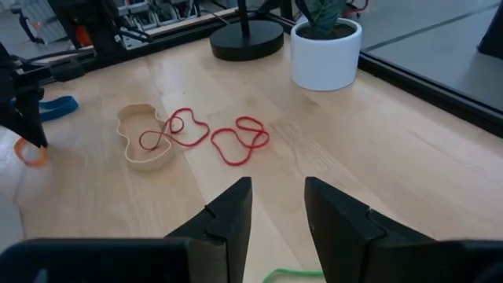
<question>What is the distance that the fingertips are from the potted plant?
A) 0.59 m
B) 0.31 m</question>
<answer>B) 0.31 m</answer>
